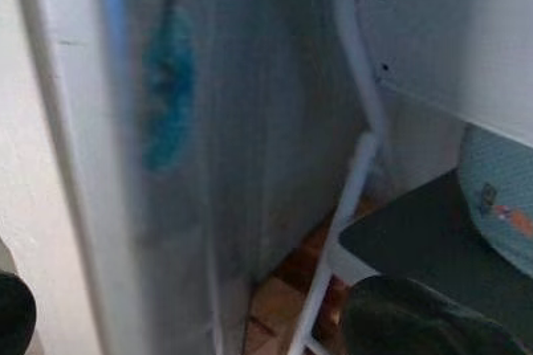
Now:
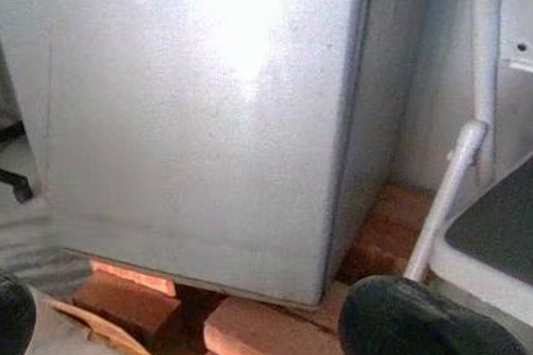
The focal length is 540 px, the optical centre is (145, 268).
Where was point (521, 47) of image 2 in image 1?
[385, 66]
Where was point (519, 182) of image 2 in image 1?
[422, 193]
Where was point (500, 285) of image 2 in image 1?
hidden
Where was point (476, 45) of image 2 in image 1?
[352, 61]
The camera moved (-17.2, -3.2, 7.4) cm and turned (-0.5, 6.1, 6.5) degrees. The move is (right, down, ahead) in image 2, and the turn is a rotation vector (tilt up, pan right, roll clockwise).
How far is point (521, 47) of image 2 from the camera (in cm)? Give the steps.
In image 1: (385, 66)
Lens distortion: too large to triangulate
Estimated depth ≈ 45.8 cm
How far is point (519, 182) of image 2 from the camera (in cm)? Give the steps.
In image 1: (422, 193)
Lens distortion: small
With the camera's turn undone = (422, 193) rotated by (0.5, -6.1, -6.5) degrees = (343, 165)
Parallax in x = 343 - 519 = -176 px
Pixels from centre = 343 - 145 = 198 px
Depth = (focal length * move right - pixels from centre * move ahead) / parallax = (540 * (-17.2) - 198 * 7.4) / (-176) = (-9288 - 1465.2) / (-176) = -10753.2 / (-176) = 61.1 cm
